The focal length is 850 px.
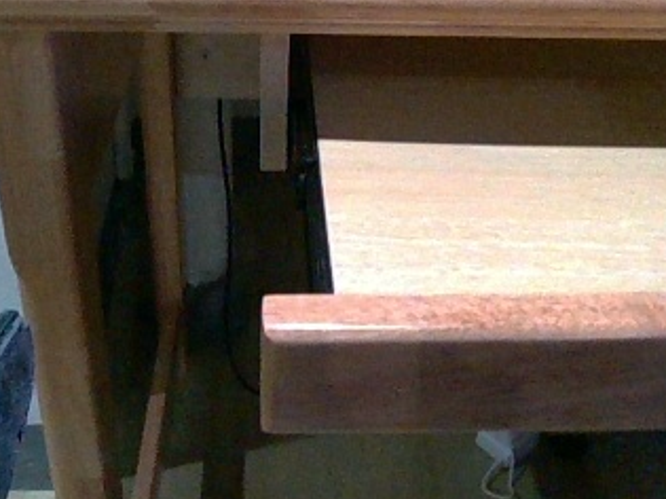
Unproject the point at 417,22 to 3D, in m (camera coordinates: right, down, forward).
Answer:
(0.036, -0.097, 0.357)

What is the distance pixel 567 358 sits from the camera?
261 millimetres

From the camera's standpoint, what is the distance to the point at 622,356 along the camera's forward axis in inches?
10.30

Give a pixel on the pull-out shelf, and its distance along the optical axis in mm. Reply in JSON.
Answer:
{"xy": [612, 364], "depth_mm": 263}

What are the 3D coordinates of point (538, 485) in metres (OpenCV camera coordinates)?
(0.241, 0.276, 1.035)

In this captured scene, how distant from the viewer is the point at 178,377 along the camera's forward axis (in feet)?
3.66

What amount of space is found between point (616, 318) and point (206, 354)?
94.2 centimetres

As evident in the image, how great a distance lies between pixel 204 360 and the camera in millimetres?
1148

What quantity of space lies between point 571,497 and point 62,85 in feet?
2.73

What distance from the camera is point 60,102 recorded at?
1.296 feet

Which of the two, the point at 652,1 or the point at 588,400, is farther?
the point at 652,1

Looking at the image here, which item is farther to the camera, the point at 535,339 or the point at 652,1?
the point at 652,1

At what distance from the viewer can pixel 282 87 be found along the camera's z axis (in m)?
0.39

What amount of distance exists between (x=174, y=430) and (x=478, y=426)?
0.83 meters

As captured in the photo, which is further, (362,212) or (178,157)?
(178,157)

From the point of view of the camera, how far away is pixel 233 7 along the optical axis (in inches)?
13.56

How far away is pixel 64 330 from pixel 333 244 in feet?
0.70

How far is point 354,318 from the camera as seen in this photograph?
256 mm
